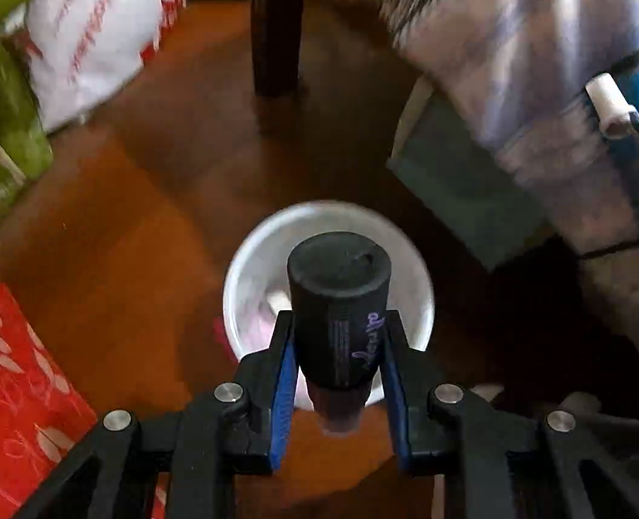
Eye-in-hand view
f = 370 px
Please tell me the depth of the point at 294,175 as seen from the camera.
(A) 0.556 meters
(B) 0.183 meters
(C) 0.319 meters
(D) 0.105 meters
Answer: A
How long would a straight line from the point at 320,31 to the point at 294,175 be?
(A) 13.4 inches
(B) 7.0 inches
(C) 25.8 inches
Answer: A
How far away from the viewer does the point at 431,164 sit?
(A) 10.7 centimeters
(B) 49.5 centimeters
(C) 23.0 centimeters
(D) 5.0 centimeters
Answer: B
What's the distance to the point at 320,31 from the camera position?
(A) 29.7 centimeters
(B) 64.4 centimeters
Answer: B
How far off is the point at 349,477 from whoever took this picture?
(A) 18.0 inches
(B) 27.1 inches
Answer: A
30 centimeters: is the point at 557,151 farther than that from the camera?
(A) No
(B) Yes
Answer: A
